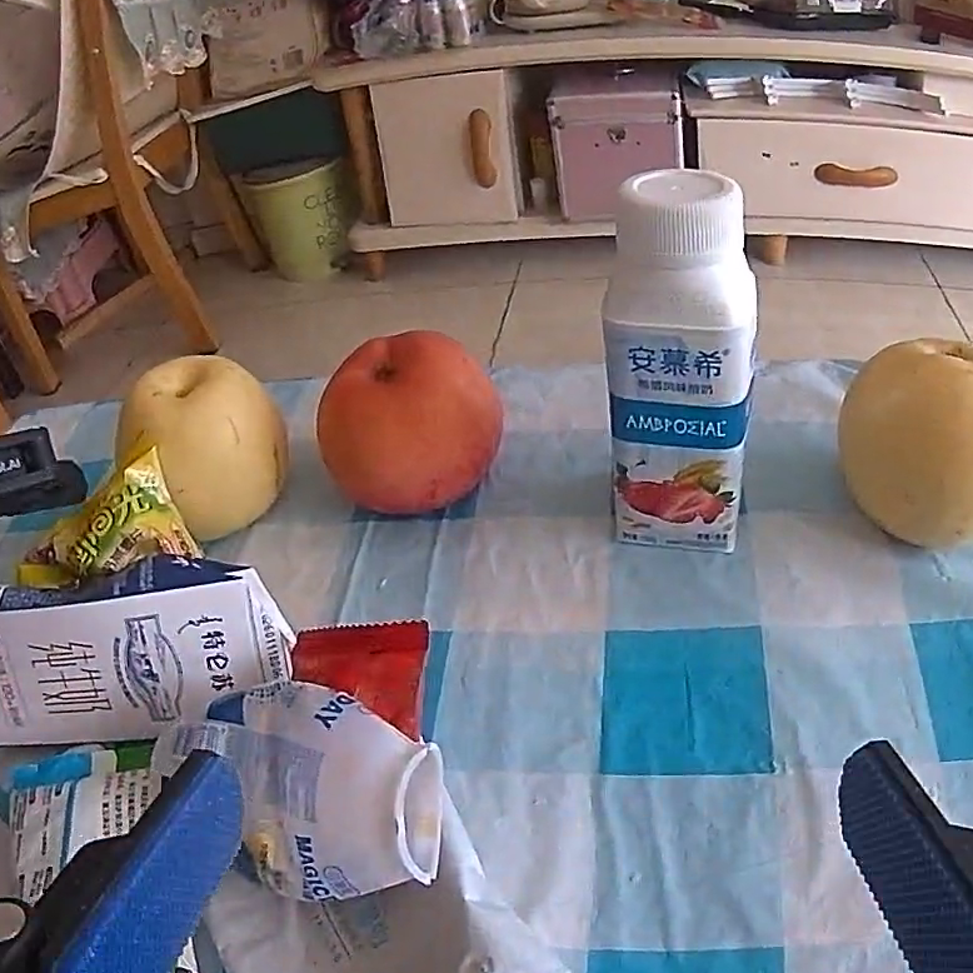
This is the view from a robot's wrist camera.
If someone pokes the left side of the red apple from the camera's perspective, does it slide closer or farther with respect to the upright yoghurt bottle at (678, 368)?
closer
Which vertical edge of the picture, left or right, is furthest from the TV cabinet at (793, 130)?
left
If you guide a person facing the camera toward the yellow snack wrapper at (113, 523) by clock directions, with 12 straight ahead, is it closer to 3 o'clock or 9 o'clock?
3 o'clock
Suppose the TV cabinet at (793, 130) moved straight down the image without any sideways drift. Would it end up in the right half of the frame?
yes
